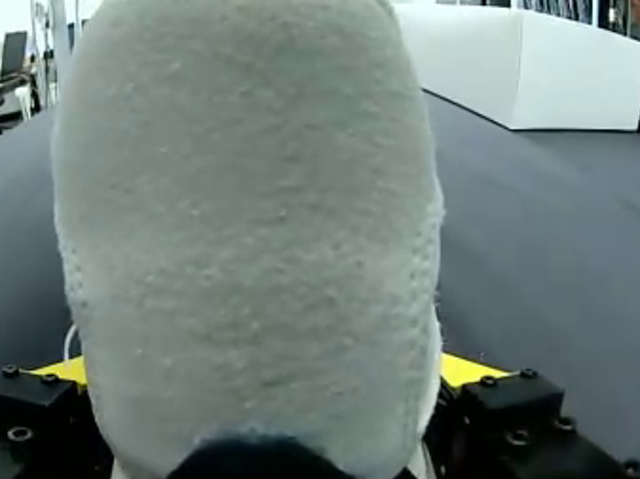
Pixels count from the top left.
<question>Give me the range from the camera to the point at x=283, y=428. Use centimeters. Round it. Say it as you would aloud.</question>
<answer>six centimetres</answer>
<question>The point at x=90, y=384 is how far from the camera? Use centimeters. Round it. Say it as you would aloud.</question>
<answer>six centimetres</answer>
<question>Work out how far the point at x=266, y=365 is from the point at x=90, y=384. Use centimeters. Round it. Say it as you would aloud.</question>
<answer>four centimetres</answer>
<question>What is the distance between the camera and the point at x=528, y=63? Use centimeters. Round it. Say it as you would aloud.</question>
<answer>thirty-eight centimetres</answer>
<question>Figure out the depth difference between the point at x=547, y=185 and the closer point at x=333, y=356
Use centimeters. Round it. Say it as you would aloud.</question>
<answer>twenty-three centimetres</answer>
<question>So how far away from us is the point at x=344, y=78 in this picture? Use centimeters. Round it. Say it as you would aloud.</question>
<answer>six centimetres</answer>
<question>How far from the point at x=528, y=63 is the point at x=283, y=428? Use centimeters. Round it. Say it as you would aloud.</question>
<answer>forty-six centimetres</answer>
